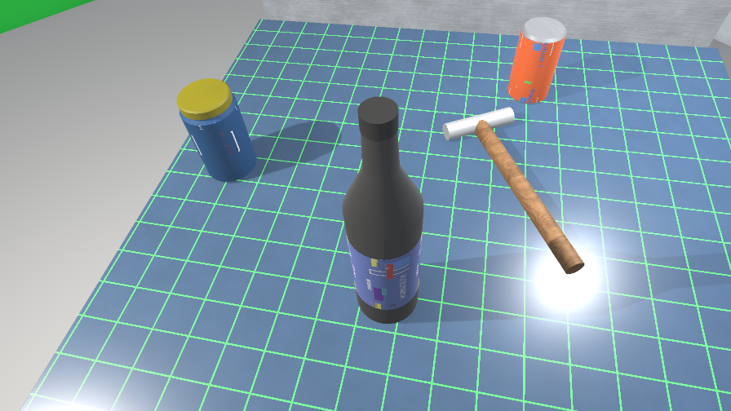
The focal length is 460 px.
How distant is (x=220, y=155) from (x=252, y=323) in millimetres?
242

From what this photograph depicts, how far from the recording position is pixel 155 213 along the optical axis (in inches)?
26.81

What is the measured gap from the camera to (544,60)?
70.2 centimetres

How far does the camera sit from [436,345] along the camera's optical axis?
21.14 inches

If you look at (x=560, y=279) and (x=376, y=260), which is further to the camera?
(x=560, y=279)

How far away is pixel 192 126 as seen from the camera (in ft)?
2.022

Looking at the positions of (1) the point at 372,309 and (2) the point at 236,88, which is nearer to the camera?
(1) the point at 372,309

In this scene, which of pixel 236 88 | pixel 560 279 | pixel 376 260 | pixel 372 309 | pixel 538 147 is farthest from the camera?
pixel 236 88

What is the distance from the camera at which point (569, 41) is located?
870 mm

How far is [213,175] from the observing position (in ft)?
2.295

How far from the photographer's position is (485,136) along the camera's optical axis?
0.702 metres

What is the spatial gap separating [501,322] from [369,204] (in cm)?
26.1

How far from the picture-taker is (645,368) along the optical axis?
508 millimetres

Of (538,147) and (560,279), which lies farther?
(538,147)

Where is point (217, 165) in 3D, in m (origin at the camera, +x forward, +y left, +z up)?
(0.674, 0.215, 0.057)

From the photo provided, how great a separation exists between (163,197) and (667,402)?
2.266 feet

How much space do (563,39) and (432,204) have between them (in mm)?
313

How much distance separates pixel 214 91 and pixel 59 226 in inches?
64.38

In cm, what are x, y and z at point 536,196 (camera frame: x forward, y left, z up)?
(62.6, -23.1, 1.2)

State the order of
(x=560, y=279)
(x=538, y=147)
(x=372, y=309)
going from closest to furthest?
1. (x=372, y=309)
2. (x=560, y=279)
3. (x=538, y=147)

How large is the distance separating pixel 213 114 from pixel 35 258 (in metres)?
1.621

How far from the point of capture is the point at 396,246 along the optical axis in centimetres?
42.2

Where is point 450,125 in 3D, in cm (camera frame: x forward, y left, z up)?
(71.7, -13.2, 12.4)
